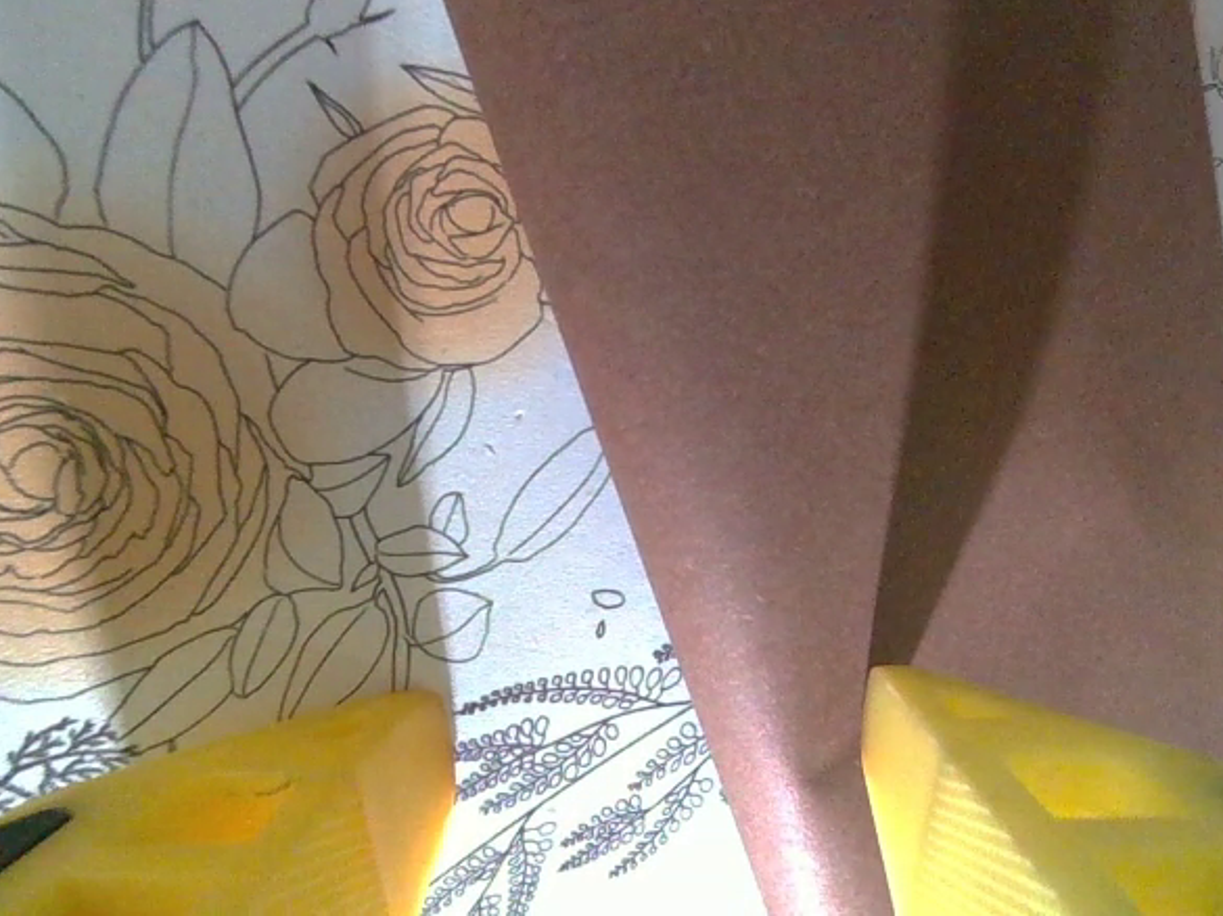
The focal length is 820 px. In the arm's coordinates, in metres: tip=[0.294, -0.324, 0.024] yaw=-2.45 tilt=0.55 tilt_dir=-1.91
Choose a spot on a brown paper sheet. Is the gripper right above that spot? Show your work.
Brown paper sheet: at (862, 178)
Spot straight below the gripper: (613, 677)
Offset right in the picture: about 0.030 m
Offset up in the picture: about 0.060 m
Picture right, in the arm's axes = (cos(yaw), sin(yaw)) = (cos(-2.45), sin(-2.45)) = (-0.770, -0.638)
Picture up, in the arm's axes = (-sin(yaw), cos(yaw)) = (0.638, -0.770)
Move = offset right * picture right + offset up * picture up = 0.030 * (-0.770, -0.638) + 0.060 * (0.638, -0.770) = (0.015, -0.065) m
Goal = tip + move = (0.294, -0.324) + (0.015, -0.065) = (0.309, -0.389) m
Length of the move = sqrt(0.015^2 + (-0.065)^2) = 0.067 m
Lined up (within 0.02 m)? 0.067 >= 0.02, so no
